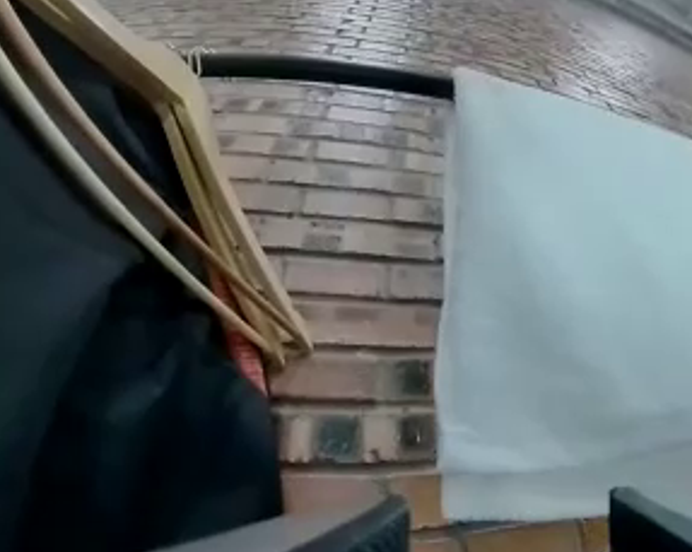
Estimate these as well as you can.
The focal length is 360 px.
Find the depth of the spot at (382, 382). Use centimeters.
~36.0 cm
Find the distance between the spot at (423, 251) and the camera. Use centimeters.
~46.2 cm
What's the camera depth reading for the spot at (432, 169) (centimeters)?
~56.6 cm
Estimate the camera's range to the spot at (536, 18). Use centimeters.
~136.7 cm
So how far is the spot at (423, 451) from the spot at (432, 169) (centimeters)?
~42.4 cm
